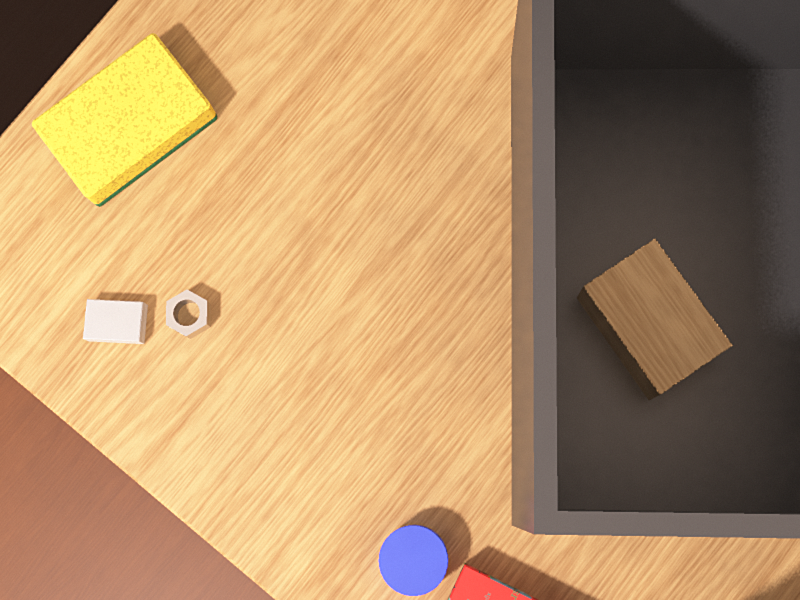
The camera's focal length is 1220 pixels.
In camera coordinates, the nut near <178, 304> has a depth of 0.768 m.
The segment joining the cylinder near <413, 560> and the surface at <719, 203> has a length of 0.293 m.
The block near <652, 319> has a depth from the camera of 0.717 m.
